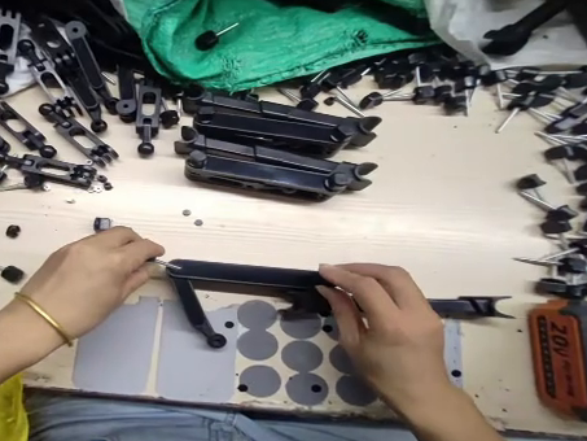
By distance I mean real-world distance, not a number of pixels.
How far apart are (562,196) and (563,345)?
6.53 inches

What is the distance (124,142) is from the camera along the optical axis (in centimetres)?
35.7

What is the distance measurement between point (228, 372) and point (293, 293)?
0.10 m

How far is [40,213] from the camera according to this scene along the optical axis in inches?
12.68

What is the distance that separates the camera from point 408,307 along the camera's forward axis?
28.4 centimetres

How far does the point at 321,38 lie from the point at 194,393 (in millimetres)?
425

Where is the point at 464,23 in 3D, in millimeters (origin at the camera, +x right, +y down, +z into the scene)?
(129, -215, 429)

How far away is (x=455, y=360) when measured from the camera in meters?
0.39

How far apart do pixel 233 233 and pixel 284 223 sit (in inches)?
1.87

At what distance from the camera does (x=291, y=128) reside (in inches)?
14.48

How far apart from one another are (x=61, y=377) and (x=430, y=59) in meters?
0.49

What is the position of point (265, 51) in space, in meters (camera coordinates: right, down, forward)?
(-0.030, -0.202, 0.398)

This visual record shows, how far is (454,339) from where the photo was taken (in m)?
0.40

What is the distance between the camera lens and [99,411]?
0.34m

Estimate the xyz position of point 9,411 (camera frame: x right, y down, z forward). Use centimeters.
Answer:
(-21.3, 19.7, 25.3)

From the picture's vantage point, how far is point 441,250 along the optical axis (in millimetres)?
420

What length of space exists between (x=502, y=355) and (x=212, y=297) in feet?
0.80

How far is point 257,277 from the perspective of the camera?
0.33 metres
